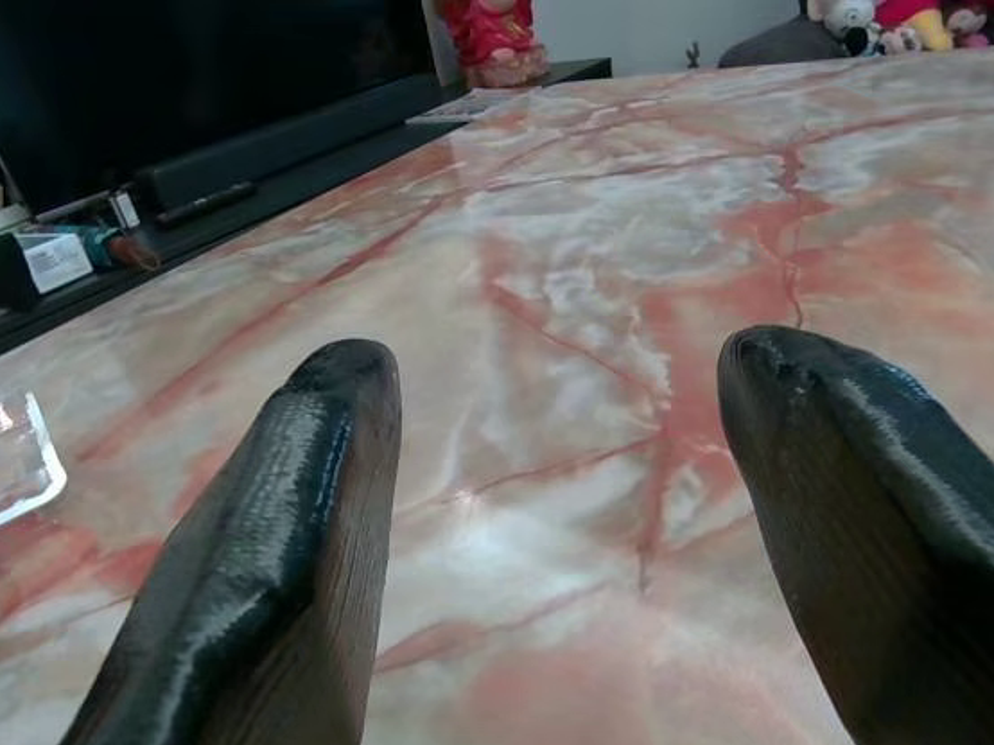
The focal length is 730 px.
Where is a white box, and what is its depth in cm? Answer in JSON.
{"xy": [58, 261], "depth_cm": 100.0}
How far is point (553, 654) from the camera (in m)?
0.167
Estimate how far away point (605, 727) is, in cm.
14.9
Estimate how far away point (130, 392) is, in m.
0.335
